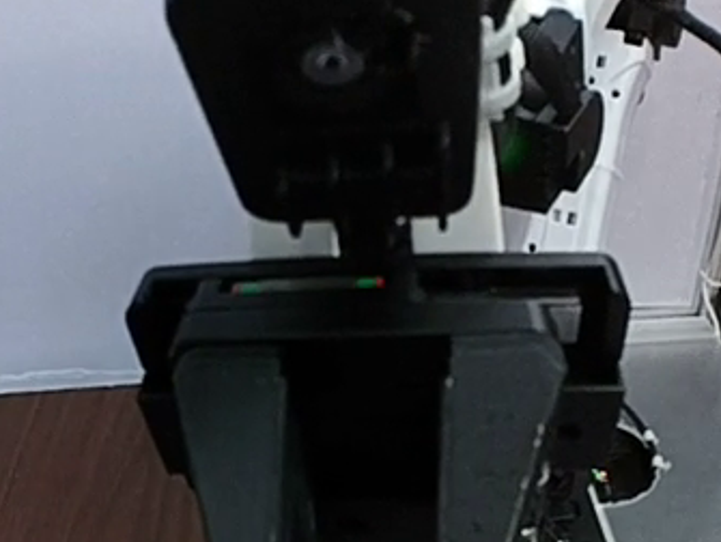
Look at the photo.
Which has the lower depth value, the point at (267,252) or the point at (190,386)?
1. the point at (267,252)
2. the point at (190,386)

2

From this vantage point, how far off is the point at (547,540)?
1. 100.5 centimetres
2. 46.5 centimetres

2

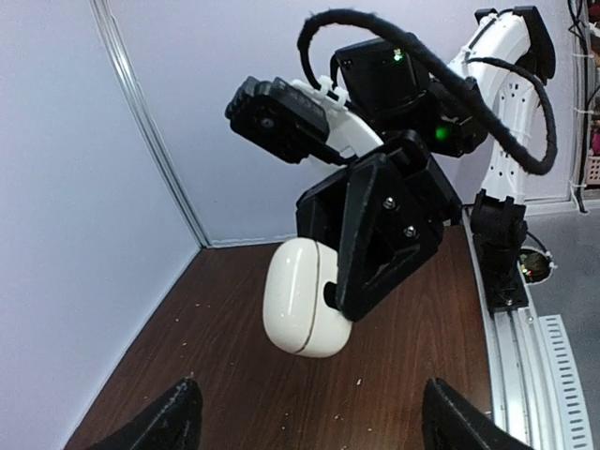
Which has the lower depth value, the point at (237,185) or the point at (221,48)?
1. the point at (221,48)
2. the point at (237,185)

1

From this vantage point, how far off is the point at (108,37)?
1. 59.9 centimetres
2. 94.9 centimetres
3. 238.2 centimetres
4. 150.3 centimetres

1

